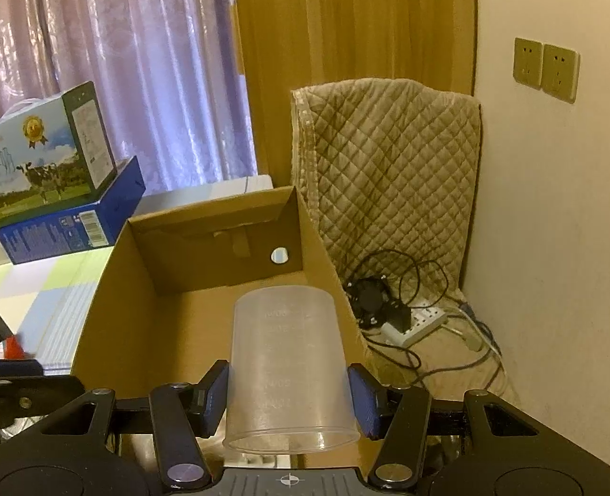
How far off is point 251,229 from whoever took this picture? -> approximately 44cm
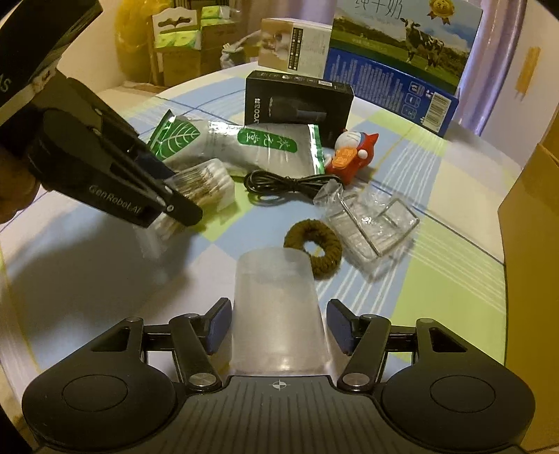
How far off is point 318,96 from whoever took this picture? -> approximately 27cm
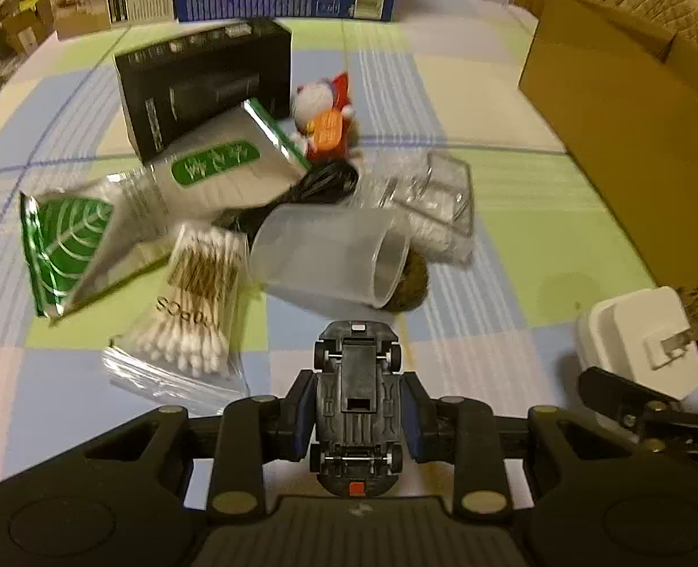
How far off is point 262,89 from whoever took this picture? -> approximately 30cm
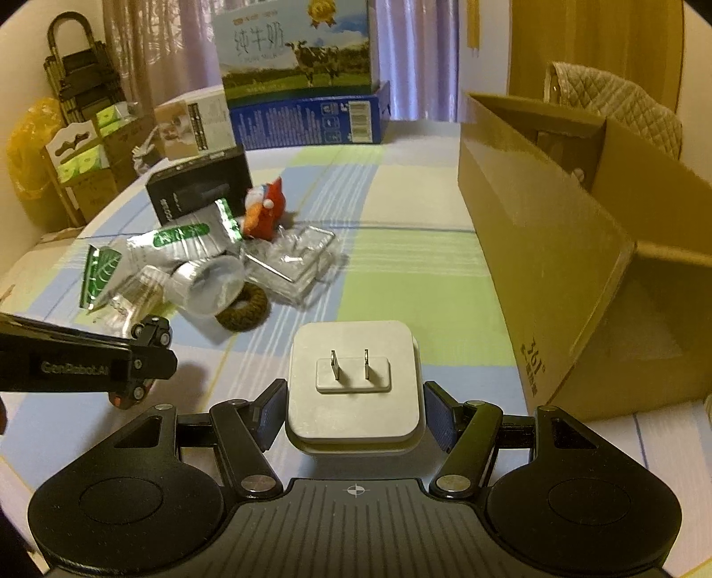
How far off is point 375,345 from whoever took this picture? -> approximately 13cm
